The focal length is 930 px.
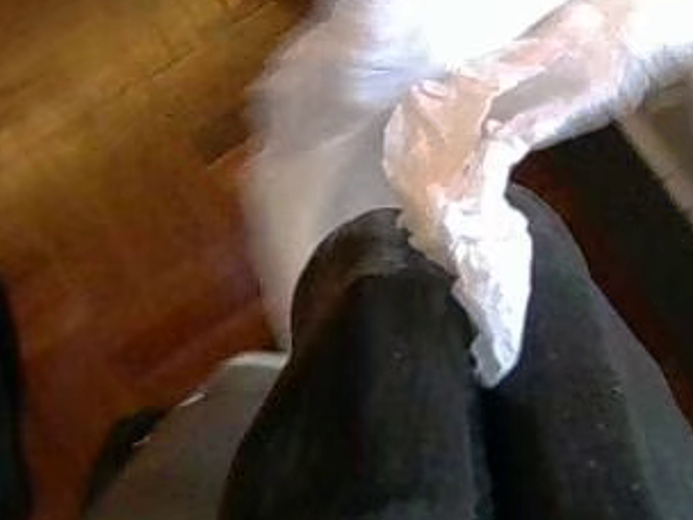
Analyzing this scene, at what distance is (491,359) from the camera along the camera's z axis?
2.53 inches

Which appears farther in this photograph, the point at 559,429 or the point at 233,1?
the point at 233,1

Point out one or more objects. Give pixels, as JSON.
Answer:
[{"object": "crumpled white tissue", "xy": [575, 17]}]

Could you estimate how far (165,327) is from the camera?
2.261 feet

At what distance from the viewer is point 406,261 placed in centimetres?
6.8

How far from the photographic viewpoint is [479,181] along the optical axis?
0.241 feet

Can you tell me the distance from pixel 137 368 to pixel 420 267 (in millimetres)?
647

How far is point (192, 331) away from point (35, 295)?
0.117 m

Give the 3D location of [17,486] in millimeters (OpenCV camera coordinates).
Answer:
(-233, 159, 677)

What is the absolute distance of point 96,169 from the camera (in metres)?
0.678

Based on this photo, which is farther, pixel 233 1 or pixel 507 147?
pixel 233 1

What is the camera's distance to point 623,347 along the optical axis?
68 millimetres

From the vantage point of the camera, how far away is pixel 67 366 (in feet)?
2.257

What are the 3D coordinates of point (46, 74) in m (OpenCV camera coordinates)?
(-0.220, -0.136, 0.671)

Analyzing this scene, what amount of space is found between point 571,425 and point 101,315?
656 mm

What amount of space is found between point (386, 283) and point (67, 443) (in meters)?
0.671

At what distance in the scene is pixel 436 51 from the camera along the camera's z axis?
0.105 metres
